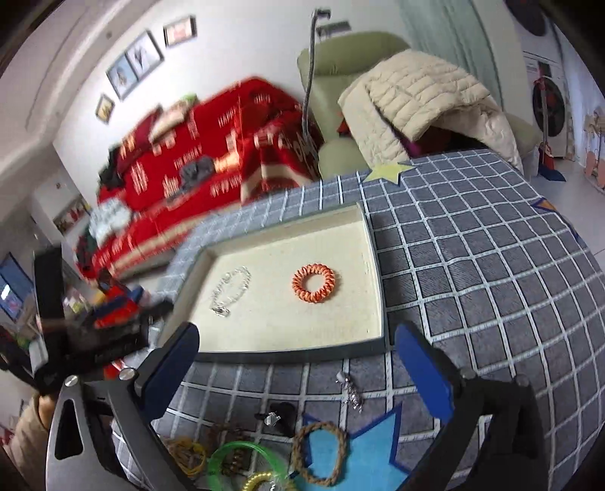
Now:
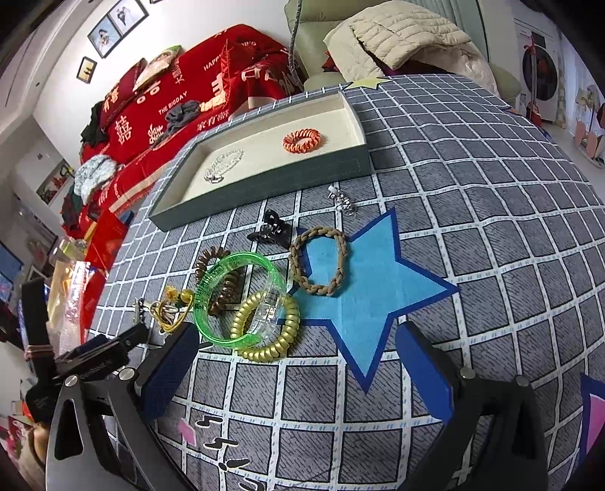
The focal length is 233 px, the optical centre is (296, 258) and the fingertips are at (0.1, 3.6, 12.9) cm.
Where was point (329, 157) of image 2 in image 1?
[341, 347]
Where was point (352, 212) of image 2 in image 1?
[358, 405]
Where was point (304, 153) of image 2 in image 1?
[315, 304]
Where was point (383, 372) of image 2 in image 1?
out of view
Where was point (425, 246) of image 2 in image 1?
[420, 449]
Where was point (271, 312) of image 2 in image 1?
out of view
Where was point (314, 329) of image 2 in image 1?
out of view
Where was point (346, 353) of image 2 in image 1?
out of view
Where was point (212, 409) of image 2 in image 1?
out of view
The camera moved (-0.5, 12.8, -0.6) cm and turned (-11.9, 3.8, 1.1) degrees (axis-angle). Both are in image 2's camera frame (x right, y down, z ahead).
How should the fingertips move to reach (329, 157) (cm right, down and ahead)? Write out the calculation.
In image 1: (341, 347)
Lens distortion: too large to triangulate
Depth by eye ~ 20.0 cm
Right of the camera ~ 3.1 cm
Down from the camera ~ -9.3 cm
Offset = (right, down, depth) - fingertips = (3.1, -9.3, 20.0) - (0.1, 3.6, 12.9) = (3.0, -12.9, 7.1) cm
Is that point where the fingertips would close? no
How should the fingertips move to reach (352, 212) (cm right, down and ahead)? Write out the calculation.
In image 1: (358, 405)
Lens distortion: too large to triangulate
Depth by eye ~ 19.5 cm
Right of the camera ~ 4.9 cm
Down from the camera ~ -3.9 cm
Offset = (right, down, depth) - fingertips = (4.9, -3.9, 19.5) - (0.1, 3.6, 12.9) = (4.8, -7.5, 6.6) cm
Is that point where the fingertips would close? no
